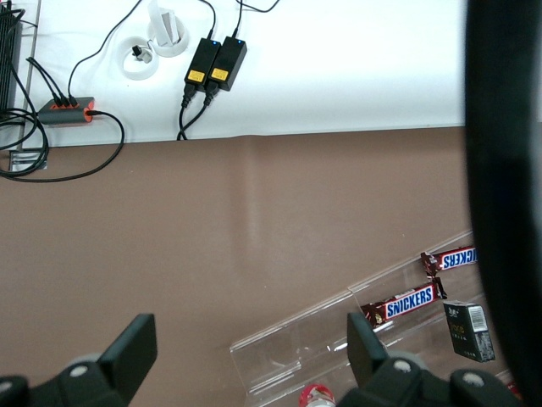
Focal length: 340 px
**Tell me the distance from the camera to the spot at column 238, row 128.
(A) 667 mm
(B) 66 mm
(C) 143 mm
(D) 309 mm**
(A) 667 mm

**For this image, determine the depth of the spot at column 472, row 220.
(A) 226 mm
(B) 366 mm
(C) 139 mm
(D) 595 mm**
(D) 595 mm

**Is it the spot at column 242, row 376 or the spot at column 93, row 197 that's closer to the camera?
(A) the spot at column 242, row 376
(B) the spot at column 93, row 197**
(A) the spot at column 242, row 376

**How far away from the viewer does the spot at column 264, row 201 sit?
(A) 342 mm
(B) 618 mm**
(B) 618 mm

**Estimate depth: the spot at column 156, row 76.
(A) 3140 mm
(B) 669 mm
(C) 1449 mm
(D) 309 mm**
(B) 669 mm

